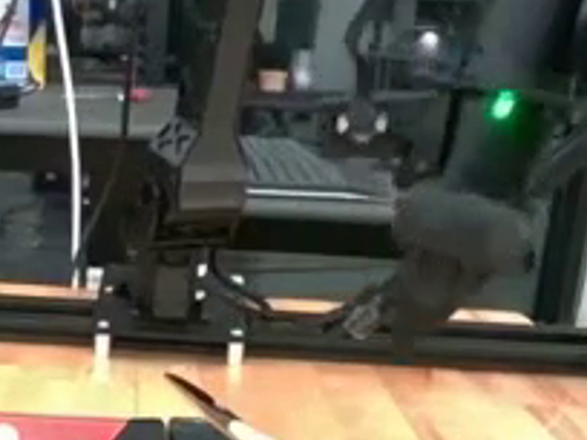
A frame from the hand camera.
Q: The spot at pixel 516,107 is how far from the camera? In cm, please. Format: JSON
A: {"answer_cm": 47.4}
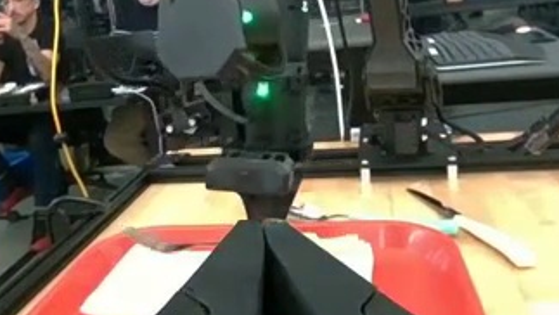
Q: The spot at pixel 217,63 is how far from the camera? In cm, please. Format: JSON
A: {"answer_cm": 34.9}
